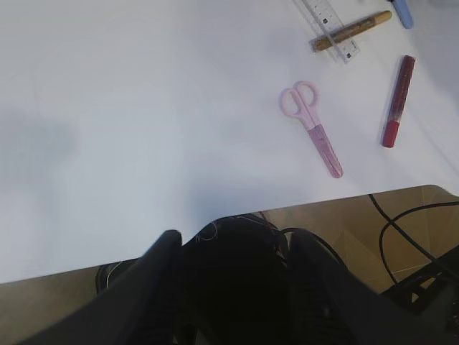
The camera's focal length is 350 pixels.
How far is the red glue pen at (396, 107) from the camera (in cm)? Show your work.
Real size ≈ 12.9 cm
Opposite edges: (387, 146), (410, 56)
Size in the image = √((410 − 387)² + (146 − 56)²) = 93 px
Depth = focal length × real size ÷ size in the image = 350 × 12.9 ÷ 93 = 48.5 cm
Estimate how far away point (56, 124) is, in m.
0.32
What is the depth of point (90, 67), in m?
0.34
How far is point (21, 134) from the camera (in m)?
0.31
